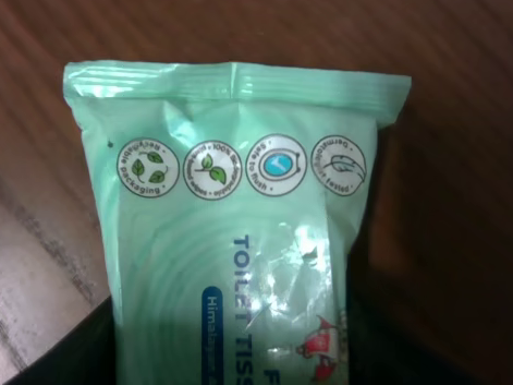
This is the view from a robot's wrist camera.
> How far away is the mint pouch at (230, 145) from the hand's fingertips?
About 4.7 centimeters from the mint pouch at (230, 145).
